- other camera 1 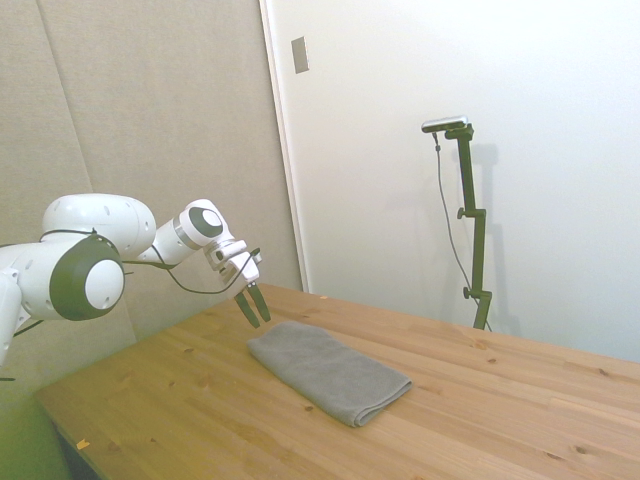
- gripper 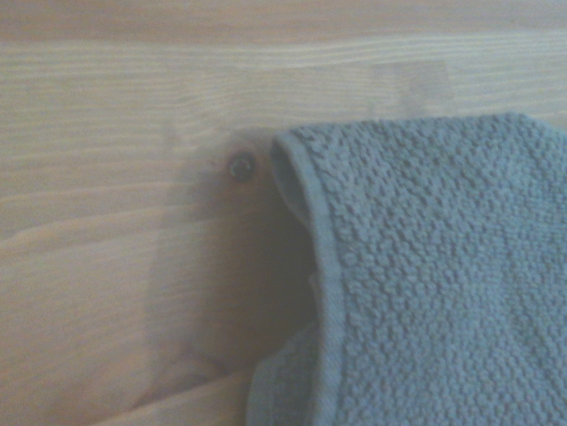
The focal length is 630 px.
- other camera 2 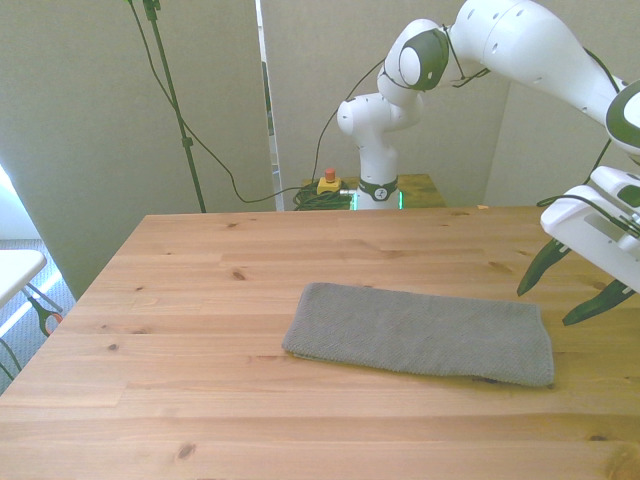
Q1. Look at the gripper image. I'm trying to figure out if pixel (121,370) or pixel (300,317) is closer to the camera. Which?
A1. pixel (121,370)

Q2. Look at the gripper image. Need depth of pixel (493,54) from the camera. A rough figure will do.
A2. approximately 28 centimeters

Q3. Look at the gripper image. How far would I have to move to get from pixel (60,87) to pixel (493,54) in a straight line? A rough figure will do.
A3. approximately 19 centimeters

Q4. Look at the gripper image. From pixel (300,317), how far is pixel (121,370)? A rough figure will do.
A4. approximately 6 centimeters

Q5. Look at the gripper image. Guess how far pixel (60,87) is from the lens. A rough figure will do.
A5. approximately 18 centimeters

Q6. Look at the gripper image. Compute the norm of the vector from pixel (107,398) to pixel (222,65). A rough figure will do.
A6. approximately 11 centimeters

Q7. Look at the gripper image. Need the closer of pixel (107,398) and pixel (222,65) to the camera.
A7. pixel (107,398)

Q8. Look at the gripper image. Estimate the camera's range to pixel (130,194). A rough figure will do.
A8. approximately 19 centimeters

